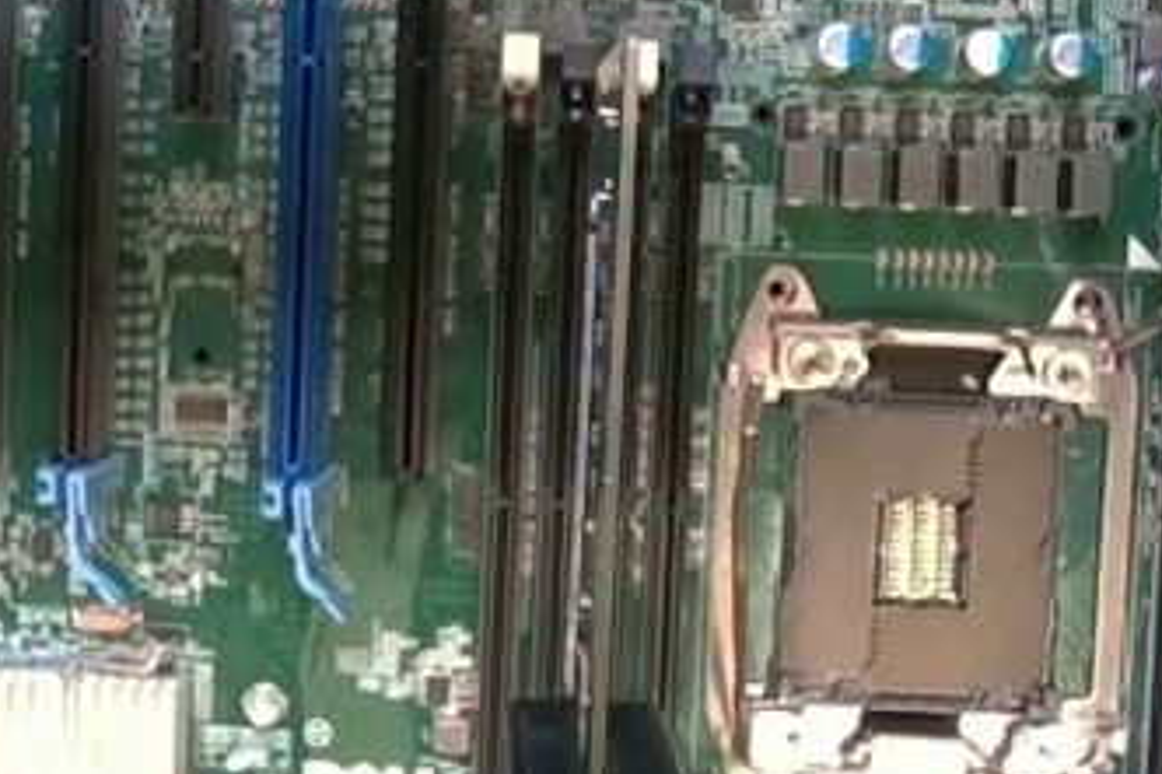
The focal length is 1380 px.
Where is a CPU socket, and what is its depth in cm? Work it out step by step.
Position in the image: (911, 712)
Opposite edges: (710, 552), (1129, 575)
Size in the image = sqrt((1129 - 710)^2 + (575 - 552)^2) = 420 px
True size ≈ 7.8 cm
Distance = focal length * true size / size in the image = 1380 * 7.8 / 420 = 25.6 cm
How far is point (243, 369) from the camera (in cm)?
26.0
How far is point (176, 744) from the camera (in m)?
0.253
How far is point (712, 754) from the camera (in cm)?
25.7
